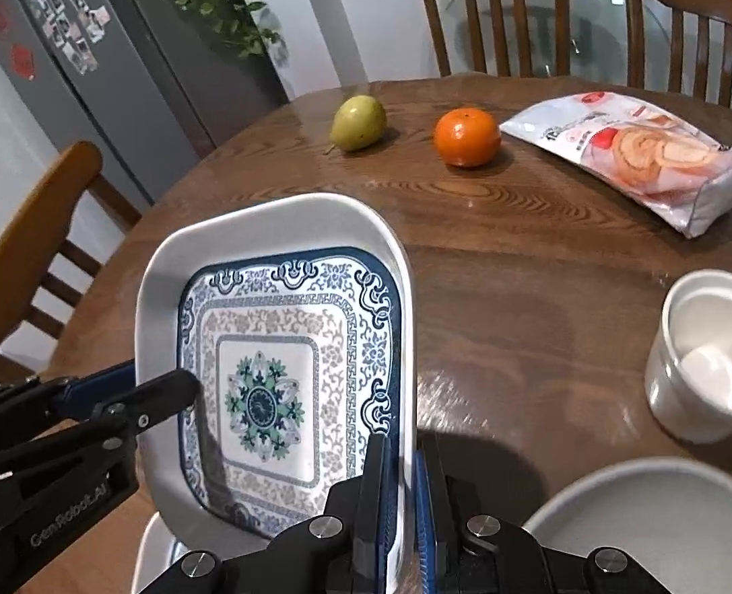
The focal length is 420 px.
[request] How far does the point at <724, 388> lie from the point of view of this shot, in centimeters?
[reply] The camera is separated from the point at <724, 388> by 17.0 centimeters.
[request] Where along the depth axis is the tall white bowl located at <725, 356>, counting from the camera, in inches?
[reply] In camera coordinates, the tall white bowl located at <725, 356> has a depth of 6.7 inches.
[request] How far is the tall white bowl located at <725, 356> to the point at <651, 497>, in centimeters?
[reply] The distance separating the tall white bowl located at <725, 356> and the point at <651, 497> is roughly 10.5 centimeters.
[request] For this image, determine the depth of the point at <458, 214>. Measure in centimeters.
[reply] The estimated depth of the point at <458, 214> from the camera is 33.4 centimeters.
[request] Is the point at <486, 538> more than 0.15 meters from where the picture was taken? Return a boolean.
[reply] false
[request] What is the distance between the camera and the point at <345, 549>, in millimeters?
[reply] The camera sees the point at <345, 549> at a depth of 70 millimeters.
